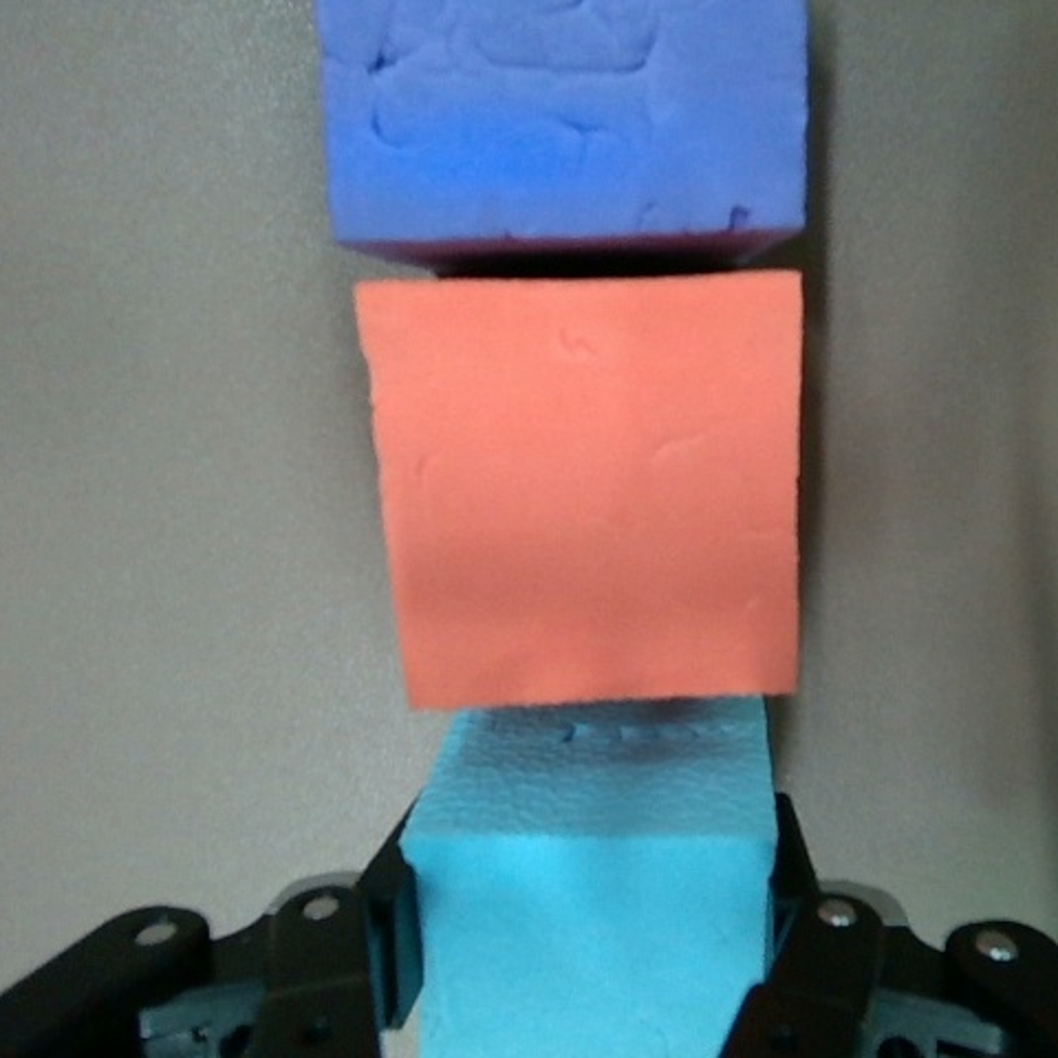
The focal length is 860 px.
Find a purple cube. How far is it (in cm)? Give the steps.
Position in the image: (563, 111)
Opposite edges: (325, 132), (805, 132)
Size in the image = 805 − 325 = 480 px
Physical size ≈ 6.1 cm
Depth = focal length × physical size ÷ size in the image = 860 × 6.1 ÷ 480 = 10.9 cm
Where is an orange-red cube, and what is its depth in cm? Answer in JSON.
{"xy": [583, 508], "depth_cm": 12.4}
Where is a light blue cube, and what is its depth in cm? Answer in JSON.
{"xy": [596, 948], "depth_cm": 13.7}
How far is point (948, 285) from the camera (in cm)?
17.2
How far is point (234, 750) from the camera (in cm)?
18.6
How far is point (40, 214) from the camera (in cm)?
15.6
